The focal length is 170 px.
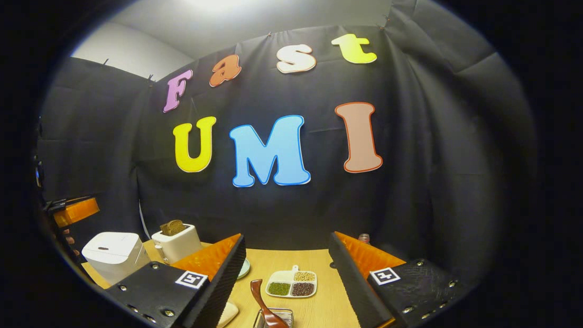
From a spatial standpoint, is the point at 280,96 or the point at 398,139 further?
the point at 280,96

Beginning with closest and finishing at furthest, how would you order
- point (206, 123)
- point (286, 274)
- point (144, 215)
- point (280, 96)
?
point (286, 274) → point (280, 96) → point (206, 123) → point (144, 215)

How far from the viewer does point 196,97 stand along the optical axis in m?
0.775

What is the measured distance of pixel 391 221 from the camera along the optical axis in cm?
58.2

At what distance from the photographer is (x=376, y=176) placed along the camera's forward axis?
0.597 m

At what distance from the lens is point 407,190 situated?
554 millimetres

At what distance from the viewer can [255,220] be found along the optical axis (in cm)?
70.1

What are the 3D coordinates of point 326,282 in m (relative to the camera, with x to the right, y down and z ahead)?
(0.122, 0.447, 0.425)

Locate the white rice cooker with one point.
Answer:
(114, 256)

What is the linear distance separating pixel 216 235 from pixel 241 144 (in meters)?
0.547

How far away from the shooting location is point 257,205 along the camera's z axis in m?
0.697

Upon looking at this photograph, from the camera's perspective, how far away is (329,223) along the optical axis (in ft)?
2.098

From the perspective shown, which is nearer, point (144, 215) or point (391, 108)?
point (391, 108)

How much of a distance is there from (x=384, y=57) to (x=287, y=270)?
1.138 m

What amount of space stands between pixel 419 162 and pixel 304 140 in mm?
480

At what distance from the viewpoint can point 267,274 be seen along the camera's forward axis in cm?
49.4

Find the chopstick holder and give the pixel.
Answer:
(285, 317)

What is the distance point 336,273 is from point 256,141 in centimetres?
66.9

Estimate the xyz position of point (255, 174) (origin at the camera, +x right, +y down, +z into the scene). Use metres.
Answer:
(-0.153, 0.051, 0.700)

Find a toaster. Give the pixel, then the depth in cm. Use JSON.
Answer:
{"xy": [176, 241], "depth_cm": 49.4}
